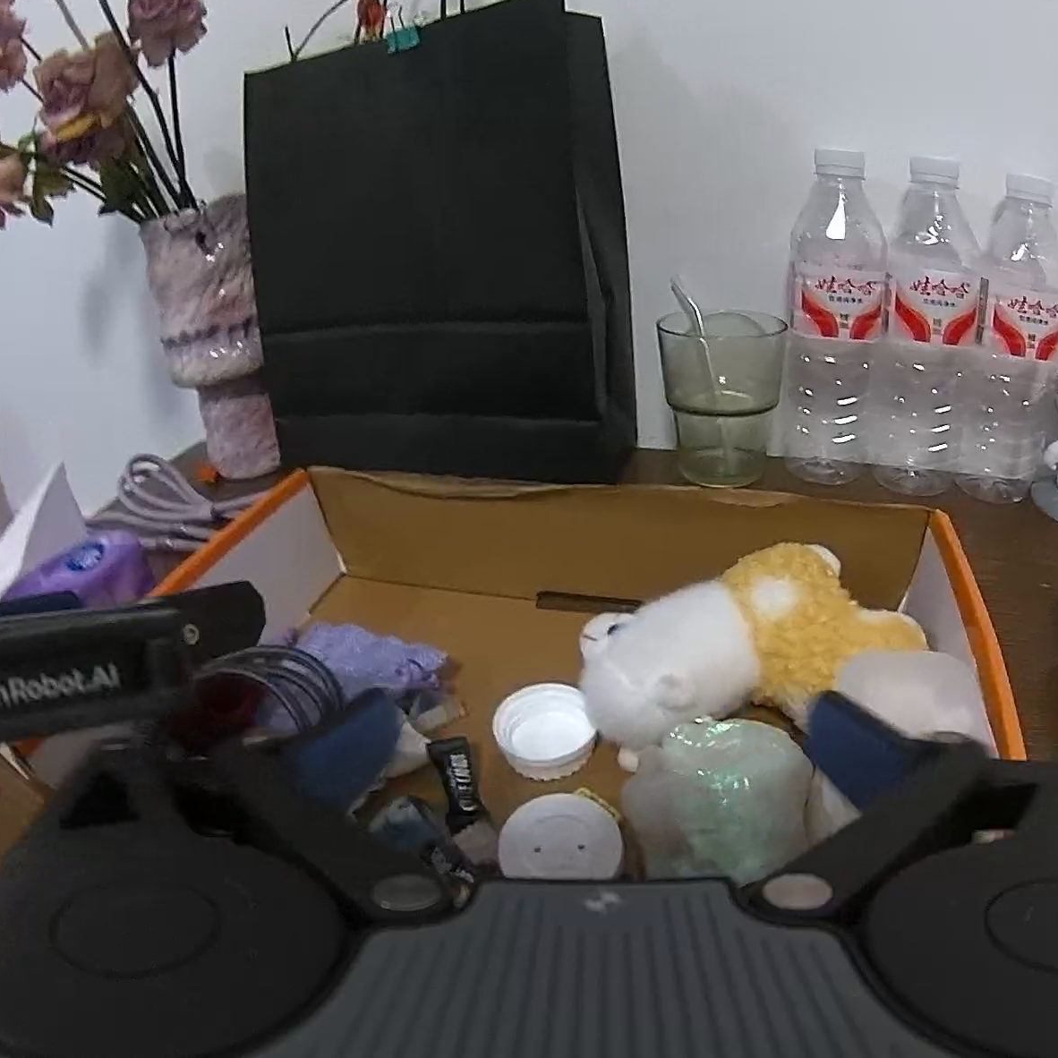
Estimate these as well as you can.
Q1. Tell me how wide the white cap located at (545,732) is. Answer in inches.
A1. 1.5

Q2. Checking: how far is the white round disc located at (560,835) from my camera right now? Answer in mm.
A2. 201

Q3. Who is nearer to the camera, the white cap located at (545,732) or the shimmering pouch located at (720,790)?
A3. shimmering pouch

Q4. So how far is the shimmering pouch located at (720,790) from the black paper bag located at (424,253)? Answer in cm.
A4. 34.4

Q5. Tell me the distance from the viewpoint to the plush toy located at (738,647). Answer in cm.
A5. 24.3

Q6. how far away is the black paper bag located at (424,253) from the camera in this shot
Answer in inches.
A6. 14.6

